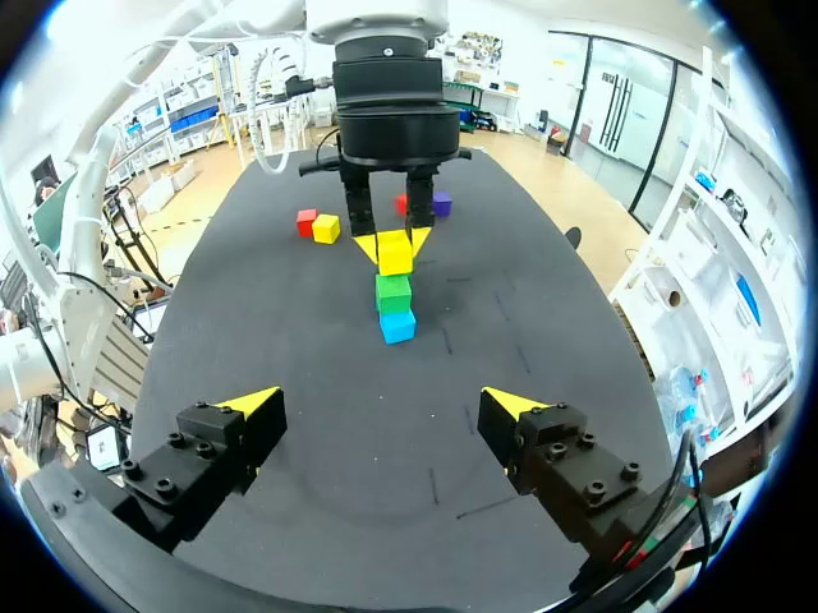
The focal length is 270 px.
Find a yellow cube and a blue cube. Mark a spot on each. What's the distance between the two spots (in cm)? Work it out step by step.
Yellow cube: pixel (393, 243), depth ≈ 24.7 cm
Blue cube: pixel (399, 325), depth ≈ 26.3 cm
Offset in the image plane ≈ 7.7 cm
Depth offset = 26.3 − 24.7 = 1.6 cm
Total distance = √(offset in the image plane² + depth offset²) = √(7.7² + 1.6²) = 7.9 cm
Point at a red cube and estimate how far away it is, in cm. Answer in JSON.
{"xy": [308, 216], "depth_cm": 37.9}
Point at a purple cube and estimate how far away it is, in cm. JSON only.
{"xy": [441, 198], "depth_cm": 42.4}
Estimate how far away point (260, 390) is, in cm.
23.9
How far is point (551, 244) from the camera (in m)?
0.411
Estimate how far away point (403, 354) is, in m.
0.275
